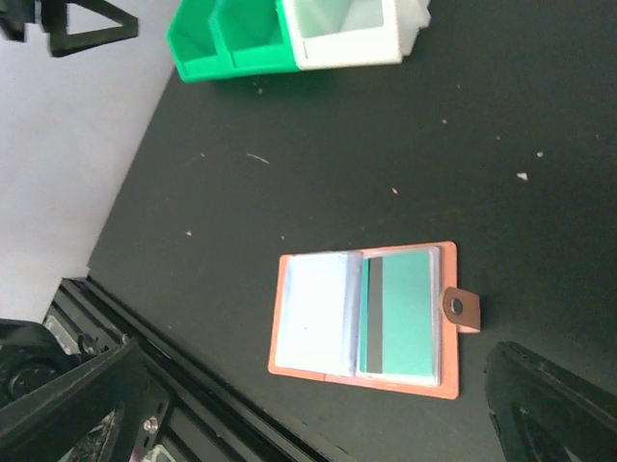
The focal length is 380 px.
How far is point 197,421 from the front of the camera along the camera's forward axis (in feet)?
1.188

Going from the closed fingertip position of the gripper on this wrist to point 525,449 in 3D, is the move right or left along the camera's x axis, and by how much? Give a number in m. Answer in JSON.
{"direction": "right", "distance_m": 0.043}

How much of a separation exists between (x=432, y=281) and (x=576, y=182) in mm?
109

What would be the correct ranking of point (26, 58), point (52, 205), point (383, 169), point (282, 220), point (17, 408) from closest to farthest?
point (17, 408)
point (383, 169)
point (282, 220)
point (26, 58)
point (52, 205)

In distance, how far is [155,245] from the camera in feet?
1.674

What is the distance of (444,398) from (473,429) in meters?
0.023

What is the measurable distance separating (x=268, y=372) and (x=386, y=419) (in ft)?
0.374

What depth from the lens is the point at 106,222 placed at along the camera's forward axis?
63.0cm

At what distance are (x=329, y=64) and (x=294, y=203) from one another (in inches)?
5.54

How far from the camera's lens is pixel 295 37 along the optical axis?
372 mm

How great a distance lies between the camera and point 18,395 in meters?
0.327

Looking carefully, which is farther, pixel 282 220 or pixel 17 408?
pixel 282 220

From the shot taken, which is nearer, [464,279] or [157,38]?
[464,279]

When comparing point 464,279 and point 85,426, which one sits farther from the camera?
point 464,279

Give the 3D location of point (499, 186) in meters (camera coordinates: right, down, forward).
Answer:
(0.137, -0.032, 0.262)

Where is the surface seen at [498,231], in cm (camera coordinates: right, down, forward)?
(13.1, -0.1, 25.3)

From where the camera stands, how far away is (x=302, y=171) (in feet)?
1.263

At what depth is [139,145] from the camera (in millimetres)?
653

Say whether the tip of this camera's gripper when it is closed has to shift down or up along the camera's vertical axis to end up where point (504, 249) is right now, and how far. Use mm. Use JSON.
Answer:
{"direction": "up", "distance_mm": 22}

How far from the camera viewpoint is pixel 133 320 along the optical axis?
0.488 meters

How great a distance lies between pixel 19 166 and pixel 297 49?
1.593 ft

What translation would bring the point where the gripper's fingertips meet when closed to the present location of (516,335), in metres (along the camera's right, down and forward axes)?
(0.126, 0.030, 0.132)

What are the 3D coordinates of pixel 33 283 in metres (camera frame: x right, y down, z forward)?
(-0.455, 0.086, 0.625)

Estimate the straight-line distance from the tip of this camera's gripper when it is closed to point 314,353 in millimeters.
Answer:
213

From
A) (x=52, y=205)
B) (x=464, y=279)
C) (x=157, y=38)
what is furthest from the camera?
(x=157, y=38)

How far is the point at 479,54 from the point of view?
1.002 ft

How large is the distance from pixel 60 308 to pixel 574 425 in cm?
72.8
